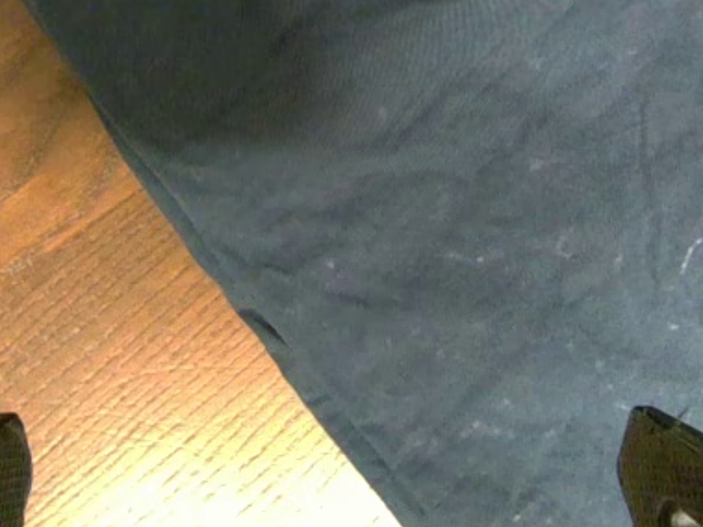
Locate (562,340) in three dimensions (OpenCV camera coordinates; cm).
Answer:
(7.6, 2.7, 22.1)

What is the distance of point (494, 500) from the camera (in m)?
0.222

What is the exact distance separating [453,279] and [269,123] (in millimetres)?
82

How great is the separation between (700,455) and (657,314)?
15.9 cm

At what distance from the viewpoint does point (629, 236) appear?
0.728ft

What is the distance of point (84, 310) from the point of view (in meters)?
0.192

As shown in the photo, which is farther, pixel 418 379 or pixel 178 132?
pixel 418 379

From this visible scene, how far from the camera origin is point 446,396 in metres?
0.215

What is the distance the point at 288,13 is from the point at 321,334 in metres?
0.108

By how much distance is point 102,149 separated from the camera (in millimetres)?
191

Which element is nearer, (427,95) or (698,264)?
(427,95)

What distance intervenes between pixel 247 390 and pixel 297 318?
0.030 meters

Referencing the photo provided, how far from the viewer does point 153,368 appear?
197 millimetres

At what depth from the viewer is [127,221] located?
0.193m

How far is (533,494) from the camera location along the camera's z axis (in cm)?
22.5

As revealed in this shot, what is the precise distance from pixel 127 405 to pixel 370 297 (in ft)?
0.290

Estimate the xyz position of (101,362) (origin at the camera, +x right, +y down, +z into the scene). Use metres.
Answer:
(-0.082, 0.033, 0.194)

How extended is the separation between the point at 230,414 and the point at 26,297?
77 mm

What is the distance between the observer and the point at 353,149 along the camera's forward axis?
20.1 cm

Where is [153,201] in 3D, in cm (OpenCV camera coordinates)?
(-6.6, -2.1, 19.5)
